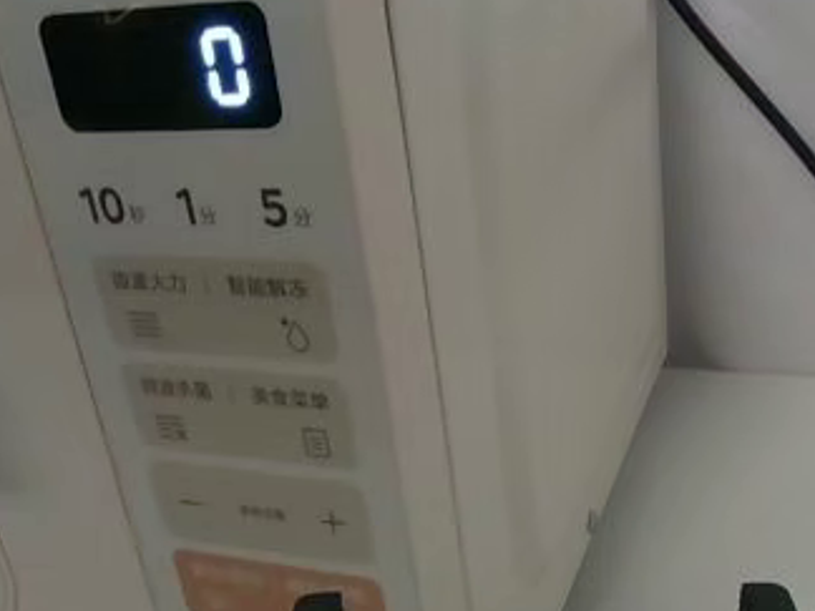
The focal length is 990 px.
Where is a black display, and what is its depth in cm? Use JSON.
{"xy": [139, 69], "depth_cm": 19.3}
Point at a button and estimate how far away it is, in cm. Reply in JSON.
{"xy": [298, 516], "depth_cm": 22.8}
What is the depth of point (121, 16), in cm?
18.9
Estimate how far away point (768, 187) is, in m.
0.467
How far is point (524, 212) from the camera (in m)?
0.275
